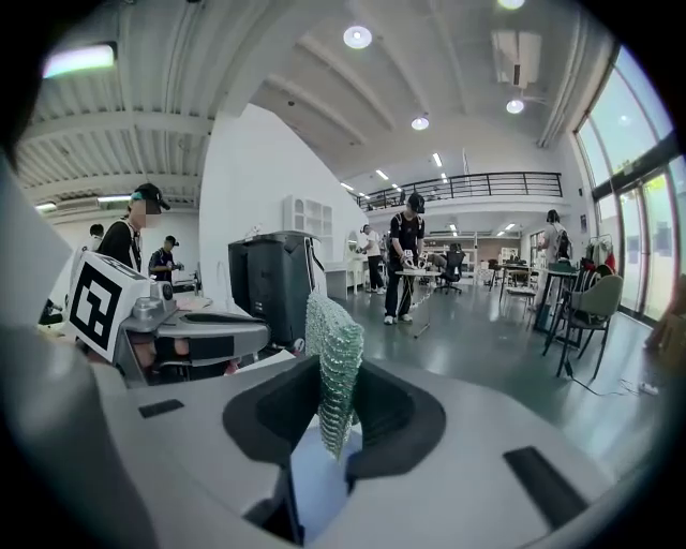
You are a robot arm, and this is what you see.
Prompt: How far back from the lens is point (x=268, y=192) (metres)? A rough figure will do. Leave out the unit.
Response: 2.18

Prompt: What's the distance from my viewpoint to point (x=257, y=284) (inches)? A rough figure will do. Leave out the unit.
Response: 50

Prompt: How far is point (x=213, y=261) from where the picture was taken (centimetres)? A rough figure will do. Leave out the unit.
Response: 116

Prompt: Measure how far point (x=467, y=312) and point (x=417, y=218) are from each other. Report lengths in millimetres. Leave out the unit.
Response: 1665

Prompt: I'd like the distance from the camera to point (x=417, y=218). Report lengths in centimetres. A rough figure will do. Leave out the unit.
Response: 175

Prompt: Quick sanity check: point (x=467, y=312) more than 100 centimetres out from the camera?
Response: Yep.

